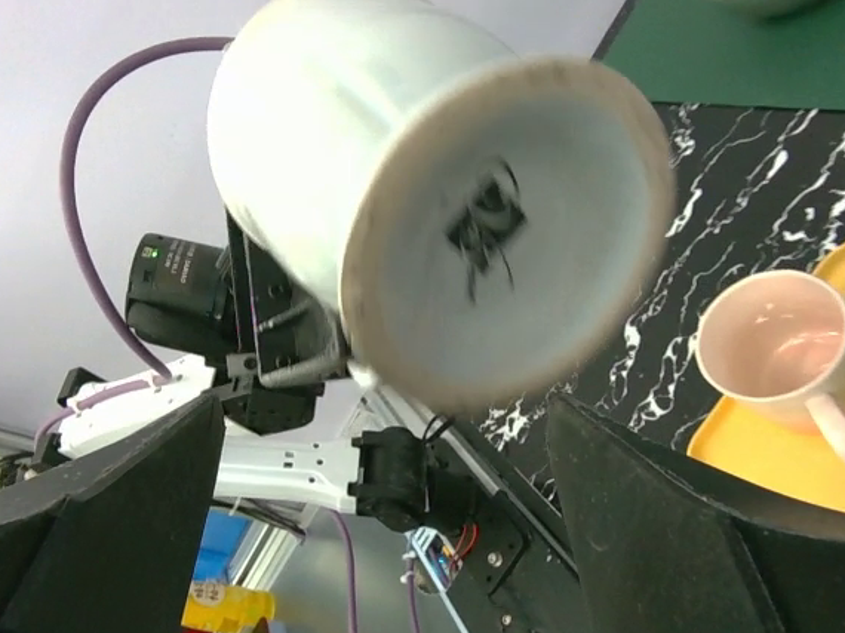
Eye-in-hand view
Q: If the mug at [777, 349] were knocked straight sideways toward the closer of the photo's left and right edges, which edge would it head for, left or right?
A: right
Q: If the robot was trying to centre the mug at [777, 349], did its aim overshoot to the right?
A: no
